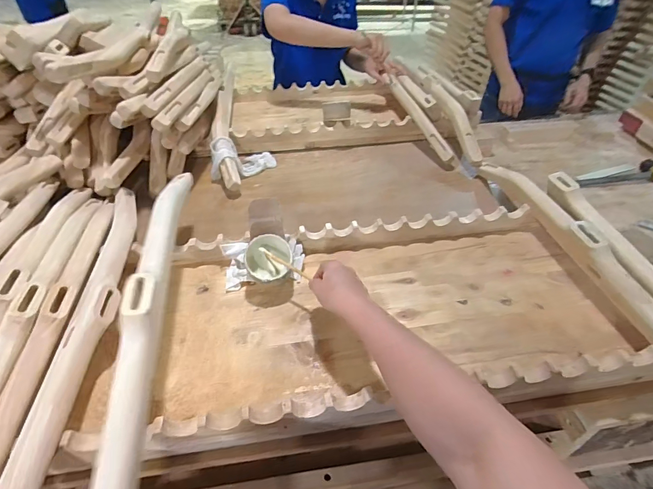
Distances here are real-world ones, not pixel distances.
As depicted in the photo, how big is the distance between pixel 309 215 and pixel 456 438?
1.984 ft

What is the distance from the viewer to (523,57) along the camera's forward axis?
1.412 metres

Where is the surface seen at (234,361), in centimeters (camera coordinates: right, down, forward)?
(-13.3, 16.9, 54.5)

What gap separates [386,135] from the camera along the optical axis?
3.435ft

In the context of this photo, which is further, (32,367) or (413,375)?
(32,367)

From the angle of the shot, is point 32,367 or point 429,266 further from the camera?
point 429,266

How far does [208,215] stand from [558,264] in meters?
0.711

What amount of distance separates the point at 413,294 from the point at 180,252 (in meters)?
0.418

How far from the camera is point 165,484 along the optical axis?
0.570m

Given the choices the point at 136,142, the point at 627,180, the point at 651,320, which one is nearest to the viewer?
the point at 651,320

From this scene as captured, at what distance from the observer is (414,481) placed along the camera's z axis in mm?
566

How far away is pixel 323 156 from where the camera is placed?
1033 mm

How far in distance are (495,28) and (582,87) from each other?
0.367 metres

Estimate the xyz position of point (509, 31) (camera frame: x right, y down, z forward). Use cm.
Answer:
(66.6, -77.7, 137.8)

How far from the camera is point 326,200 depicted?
0.890m

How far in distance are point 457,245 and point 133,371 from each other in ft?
1.872

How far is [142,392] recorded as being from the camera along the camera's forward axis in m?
0.397

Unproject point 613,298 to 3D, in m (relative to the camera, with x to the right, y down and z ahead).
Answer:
(0.441, 0.083, 0.583)

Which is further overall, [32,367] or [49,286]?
[49,286]

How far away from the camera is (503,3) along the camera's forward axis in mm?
1332

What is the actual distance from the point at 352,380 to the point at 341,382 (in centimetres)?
1.5

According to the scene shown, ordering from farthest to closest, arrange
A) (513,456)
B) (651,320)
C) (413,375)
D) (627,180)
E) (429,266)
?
(627,180) > (429,266) > (651,320) > (413,375) > (513,456)

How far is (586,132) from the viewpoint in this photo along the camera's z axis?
1316 millimetres
